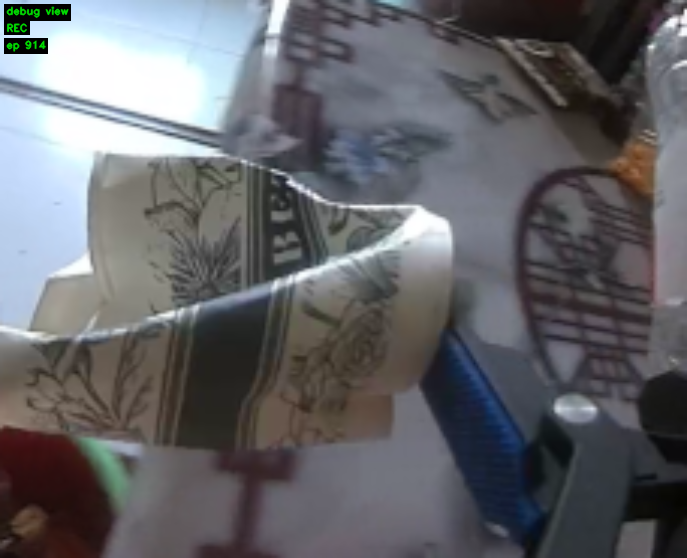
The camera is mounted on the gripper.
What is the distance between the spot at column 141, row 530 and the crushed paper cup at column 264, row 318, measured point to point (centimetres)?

24.2 centimeters.

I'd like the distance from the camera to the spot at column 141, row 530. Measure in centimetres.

28.6 centimeters.

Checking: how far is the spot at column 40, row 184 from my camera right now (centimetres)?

122.9 centimeters.

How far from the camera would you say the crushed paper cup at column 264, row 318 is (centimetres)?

9.9 centimeters.

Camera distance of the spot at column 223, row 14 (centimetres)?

190.4 centimeters.

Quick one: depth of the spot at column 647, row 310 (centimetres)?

53.8 centimeters.

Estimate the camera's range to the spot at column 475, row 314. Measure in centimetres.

45.0 centimeters.

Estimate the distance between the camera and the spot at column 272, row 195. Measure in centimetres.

12.8 centimeters.

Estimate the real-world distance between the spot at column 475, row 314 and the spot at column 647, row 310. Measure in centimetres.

21.8 centimeters.

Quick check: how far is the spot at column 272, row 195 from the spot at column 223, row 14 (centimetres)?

202.4 centimeters.

